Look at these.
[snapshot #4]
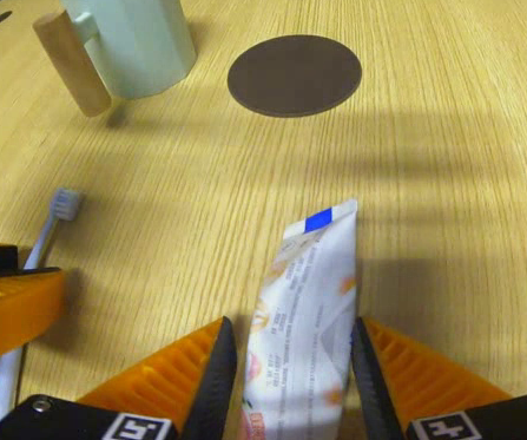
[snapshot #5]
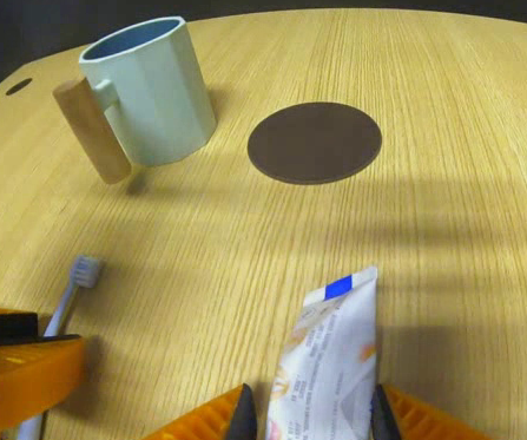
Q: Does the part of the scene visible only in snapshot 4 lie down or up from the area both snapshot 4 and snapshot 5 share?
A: down
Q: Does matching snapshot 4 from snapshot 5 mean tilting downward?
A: yes
